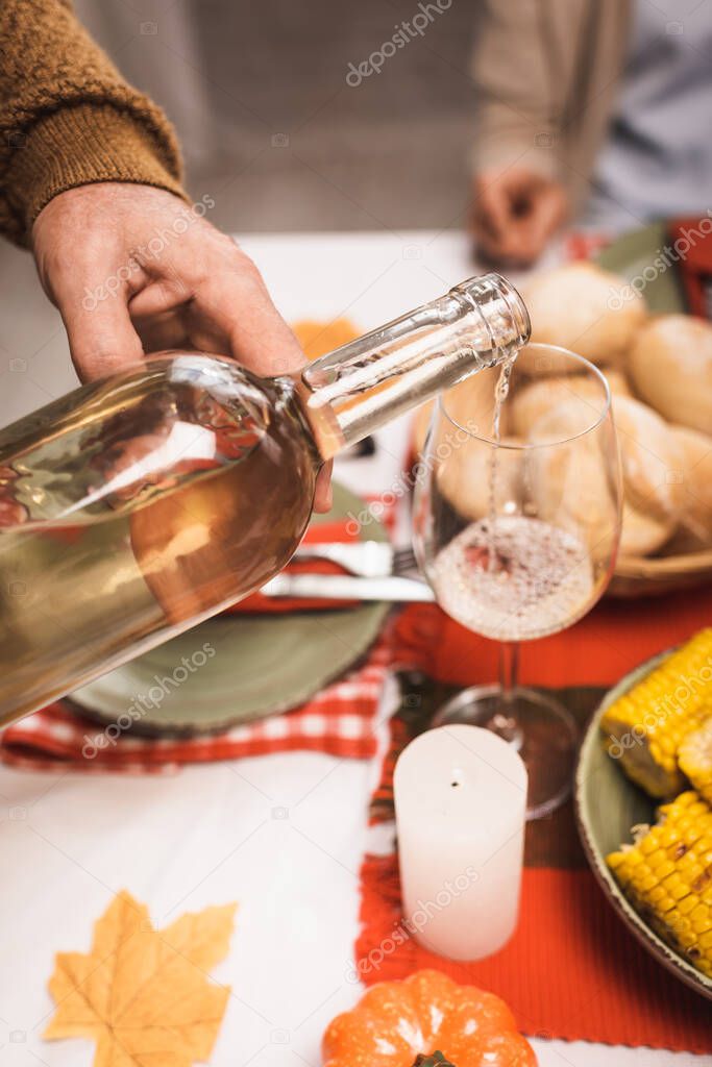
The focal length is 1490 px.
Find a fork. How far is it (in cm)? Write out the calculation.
Pixel: (363, 557)
Opposite edges: (297, 549), (416, 564)
Size in the image = √((416 − 297)² + (564 − 549)²) = 120 px
Actual size ≈ 6.2 cm
Distance = focal length × actual size ÷ size in the image = 1490 × 6.2 ÷ 120 = 77.0 cm
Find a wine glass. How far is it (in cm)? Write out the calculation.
Pixel: (520, 532)
Opposite edges: (526, 347), (530, 817)
Size in the image = √((530 − 526)² + (817 − 347)²) = 470 px
Actual size ≈ 20.9 cm
Distance = focal length × actual size ÷ size in the image = 1490 × 20.9 ÷ 470 = 66.3 cm
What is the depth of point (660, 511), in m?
0.73
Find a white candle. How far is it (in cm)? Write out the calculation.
Pixel: (460, 840)
Opposite edges: (458, 724), (462, 958)
Size in the image = √((462 − 458)² + (958 − 724)²) = 234 px
Actual size ≈ 9.7 cm
Distance = focal length × actual size ÷ size in the image = 1490 × 9.7 ÷ 234 = 61.8 cm
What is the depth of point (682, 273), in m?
0.91
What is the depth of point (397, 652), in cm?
75.4
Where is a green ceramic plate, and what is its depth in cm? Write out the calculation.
Pixel: (240, 664)
Opposite edges: (101, 721), (386, 604)
Size in the image = √((386 − 101)² + (721 − 604)²) = 308 px
Actual size ≈ 15.1 cm
Distance = focal length × actual size ÷ size in the image = 1490 × 15.1 ÷ 308 = 73.0 cm
